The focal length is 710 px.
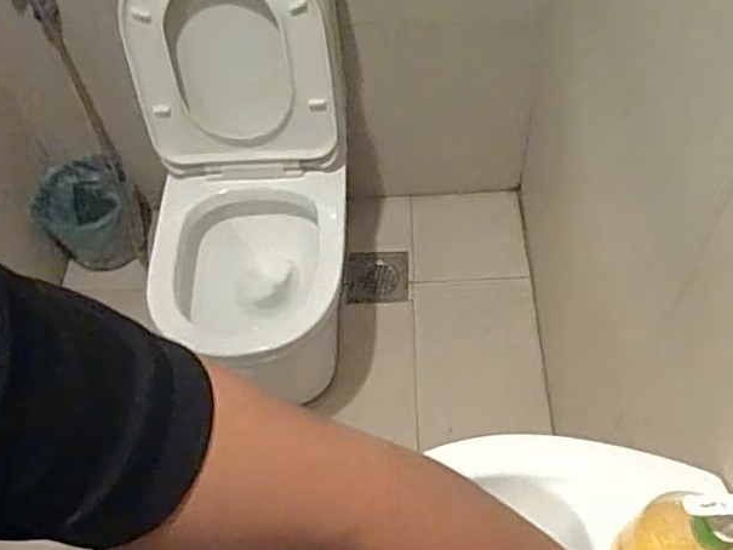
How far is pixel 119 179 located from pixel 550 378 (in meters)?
1.204

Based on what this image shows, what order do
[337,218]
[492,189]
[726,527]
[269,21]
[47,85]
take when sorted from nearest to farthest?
[726,527] < [269,21] < [337,218] < [47,85] < [492,189]

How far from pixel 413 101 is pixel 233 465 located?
167.6 centimetres

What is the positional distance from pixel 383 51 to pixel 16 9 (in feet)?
2.725

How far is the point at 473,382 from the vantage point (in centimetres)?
175.9

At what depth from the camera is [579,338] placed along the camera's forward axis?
169.1 centimetres

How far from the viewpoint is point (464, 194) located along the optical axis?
1.989 meters

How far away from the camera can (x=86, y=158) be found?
183.2 cm

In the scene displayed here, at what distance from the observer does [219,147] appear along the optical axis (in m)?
1.457

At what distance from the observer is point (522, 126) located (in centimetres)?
187.2

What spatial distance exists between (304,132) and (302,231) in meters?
0.232

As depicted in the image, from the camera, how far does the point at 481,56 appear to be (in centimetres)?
177.3

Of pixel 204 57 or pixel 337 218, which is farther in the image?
pixel 337 218

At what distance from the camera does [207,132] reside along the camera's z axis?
1441 millimetres

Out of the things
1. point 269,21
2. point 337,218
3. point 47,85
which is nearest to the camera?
point 269,21

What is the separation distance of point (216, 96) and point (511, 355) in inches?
36.51

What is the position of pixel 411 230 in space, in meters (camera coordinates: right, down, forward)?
(0.126, -0.124, 2.001)

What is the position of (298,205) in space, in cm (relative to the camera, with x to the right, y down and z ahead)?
(-14.6, -15.0, 154.0)

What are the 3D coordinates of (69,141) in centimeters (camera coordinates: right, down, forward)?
(-74.7, -33.7, 180.7)

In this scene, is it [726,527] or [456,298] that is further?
[456,298]

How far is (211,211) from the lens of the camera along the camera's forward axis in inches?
60.47

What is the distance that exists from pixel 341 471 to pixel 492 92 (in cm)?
166.3

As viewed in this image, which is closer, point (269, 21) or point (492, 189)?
point (269, 21)
